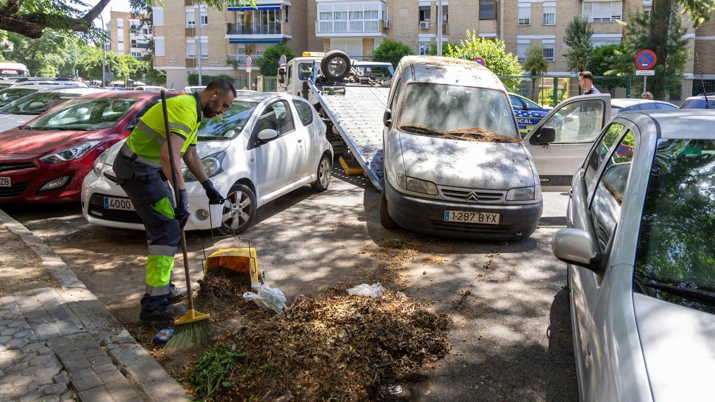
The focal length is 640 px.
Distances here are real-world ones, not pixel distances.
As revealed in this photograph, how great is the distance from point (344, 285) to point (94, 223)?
3213 millimetres

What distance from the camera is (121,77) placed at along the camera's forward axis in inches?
3009

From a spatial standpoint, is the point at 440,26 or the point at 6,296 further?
the point at 440,26

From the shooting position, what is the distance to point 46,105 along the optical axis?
1203 centimetres

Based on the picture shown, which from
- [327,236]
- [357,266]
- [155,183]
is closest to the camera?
[155,183]

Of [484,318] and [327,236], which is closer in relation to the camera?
[484,318]

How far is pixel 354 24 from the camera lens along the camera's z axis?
5000cm

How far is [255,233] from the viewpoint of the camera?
25.6 feet

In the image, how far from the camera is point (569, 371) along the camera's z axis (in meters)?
4.15

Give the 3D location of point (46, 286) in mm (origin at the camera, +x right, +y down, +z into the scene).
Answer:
(-2647, 726, 5453)

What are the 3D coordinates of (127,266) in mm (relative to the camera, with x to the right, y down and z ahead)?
(-2295, 655, 6395)

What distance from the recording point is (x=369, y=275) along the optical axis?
611cm

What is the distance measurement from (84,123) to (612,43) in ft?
139

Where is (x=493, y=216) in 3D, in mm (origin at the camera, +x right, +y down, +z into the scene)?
(1477, 169, 6977)

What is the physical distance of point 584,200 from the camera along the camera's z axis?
4570 millimetres

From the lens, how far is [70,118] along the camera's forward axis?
31.4ft

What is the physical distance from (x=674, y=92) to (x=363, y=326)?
25.7 meters

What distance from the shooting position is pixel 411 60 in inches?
372

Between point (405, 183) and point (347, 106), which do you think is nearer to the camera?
point (405, 183)

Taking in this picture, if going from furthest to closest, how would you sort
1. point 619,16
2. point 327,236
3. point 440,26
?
point 619,16 → point 440,26 → point 327,236

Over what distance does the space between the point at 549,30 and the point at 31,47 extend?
61.5m

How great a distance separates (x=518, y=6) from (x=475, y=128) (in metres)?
41.4

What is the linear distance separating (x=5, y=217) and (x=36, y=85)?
9057 millimetres
